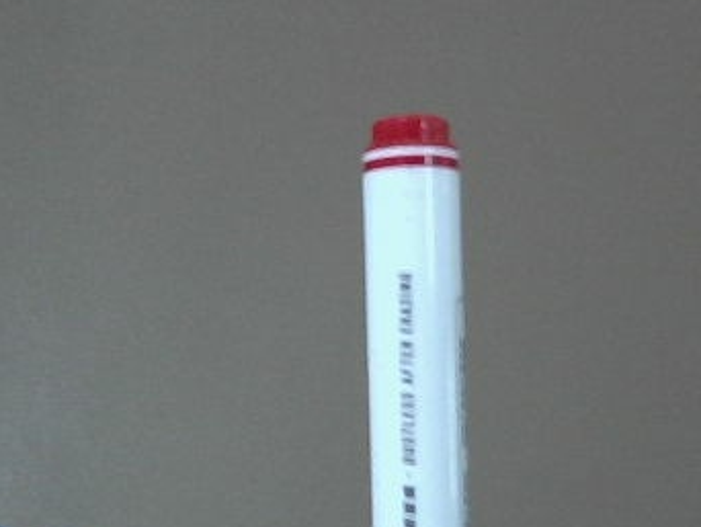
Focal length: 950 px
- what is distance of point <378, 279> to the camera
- Maybe 13.7 cm.
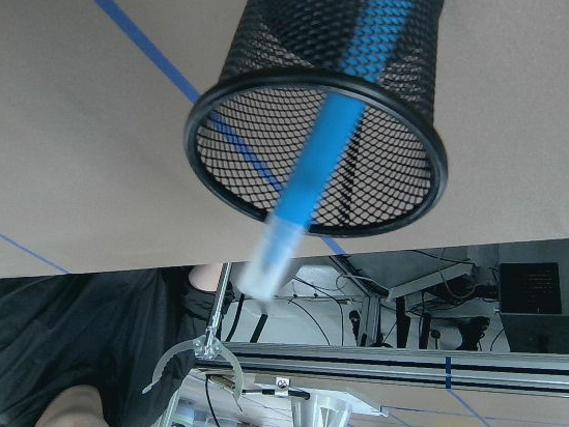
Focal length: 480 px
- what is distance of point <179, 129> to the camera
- Maybe 32.2 cm.
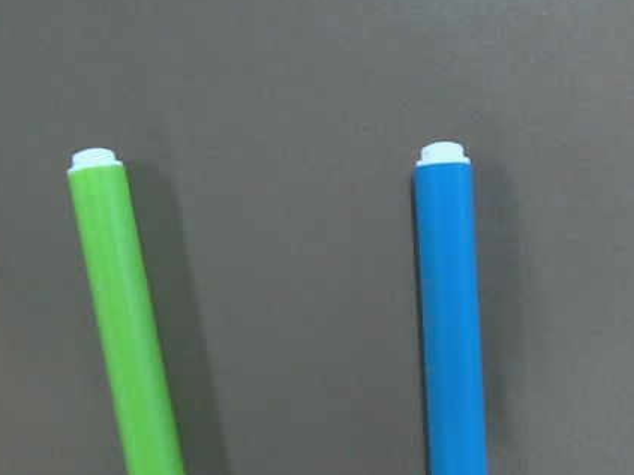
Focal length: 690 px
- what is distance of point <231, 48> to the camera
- Maybe 20.1 cm.
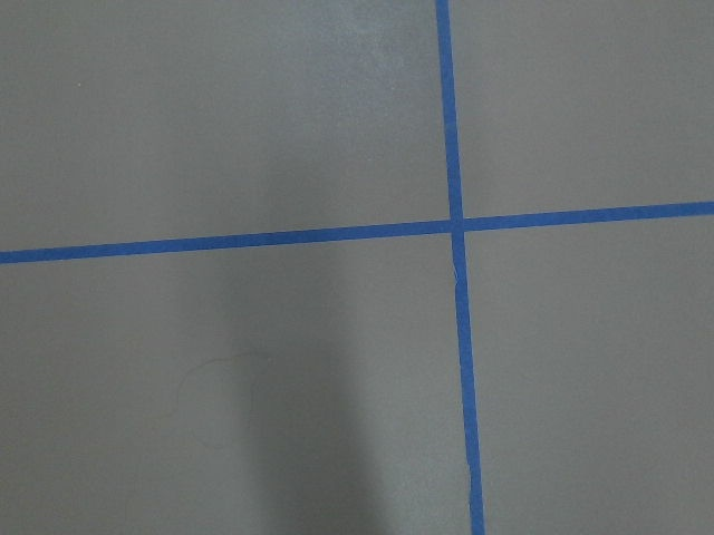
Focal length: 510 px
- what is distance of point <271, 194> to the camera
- Maybe 40.8 cm.
